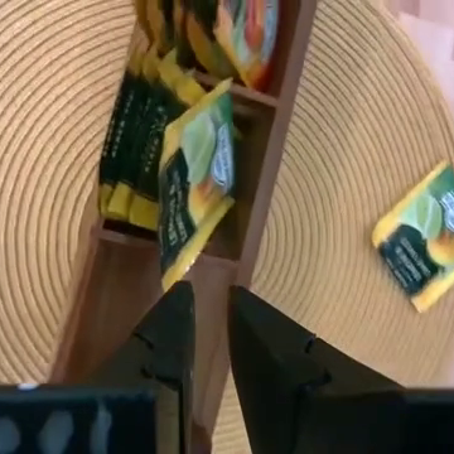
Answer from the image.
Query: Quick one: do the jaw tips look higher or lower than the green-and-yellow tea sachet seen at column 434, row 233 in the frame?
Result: Lower.
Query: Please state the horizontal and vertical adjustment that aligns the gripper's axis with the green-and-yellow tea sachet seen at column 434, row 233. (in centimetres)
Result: Right 15.1 centimetres; down 3.4 centimetres.
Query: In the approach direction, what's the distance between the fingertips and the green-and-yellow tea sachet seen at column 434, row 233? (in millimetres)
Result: Approximately 145 millimetres.
